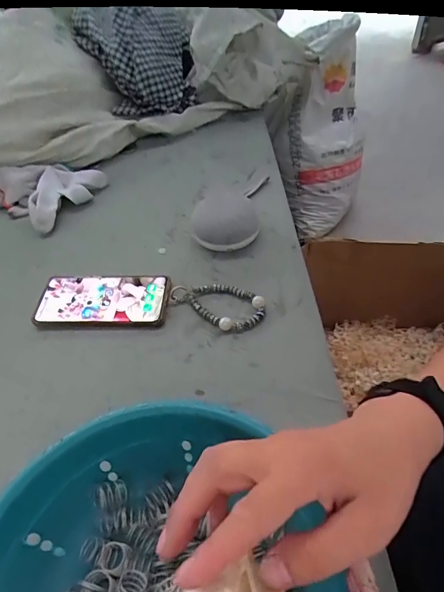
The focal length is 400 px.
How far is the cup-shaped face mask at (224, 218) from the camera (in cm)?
58.0
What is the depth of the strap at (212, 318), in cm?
49.5
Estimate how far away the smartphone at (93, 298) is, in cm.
51.4
